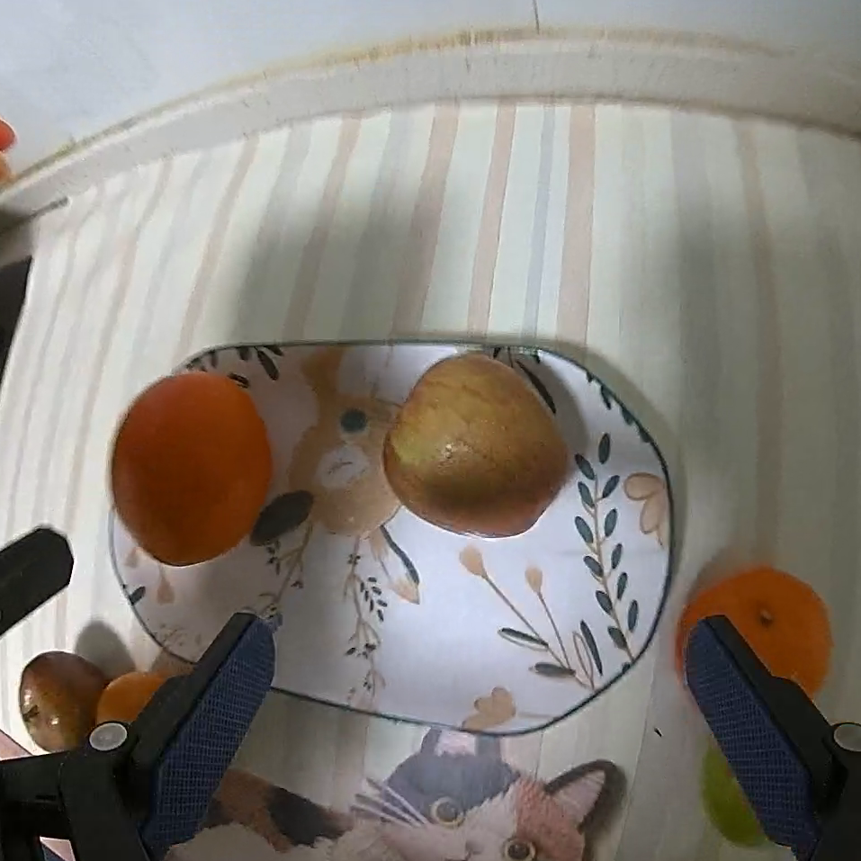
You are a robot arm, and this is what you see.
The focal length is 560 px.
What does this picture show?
A gripper is over a striped surface where two pieces of fruit rest on a patterned mat or plate, with more fruit around it and a cat picture below.
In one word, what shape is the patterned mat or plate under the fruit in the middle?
Oval
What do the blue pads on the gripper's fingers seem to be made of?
They seem to be made of a textured rubber or fabric-like material.
If you stretched a string from the orange located at (769, 622) straight to the flower-patterned plate located at (524, 668), how long would it be?
10.0cm.
Could you tell me the width of the object located at (479, 446)?
6.3cm.
What's the distance to the orange located at (769, 622) from the camera position?
17.0cm.
